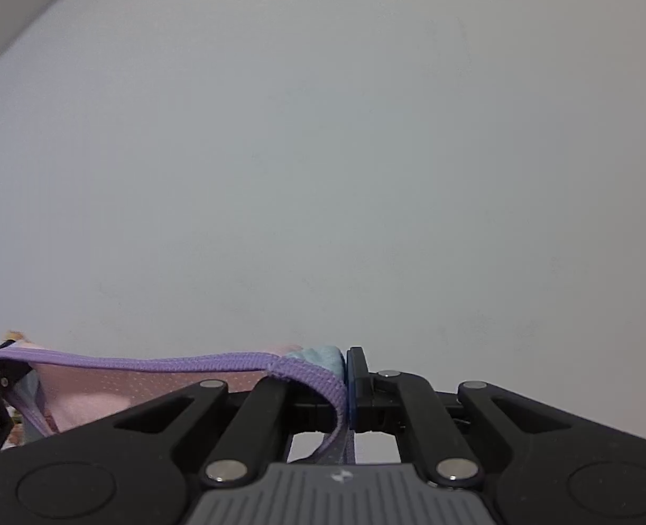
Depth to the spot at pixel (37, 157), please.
around 894 millimeters

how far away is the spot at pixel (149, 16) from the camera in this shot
around 757 millimeters

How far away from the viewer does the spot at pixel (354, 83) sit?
around 606 millimeters

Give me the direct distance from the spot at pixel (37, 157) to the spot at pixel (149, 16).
around 515 millimeters

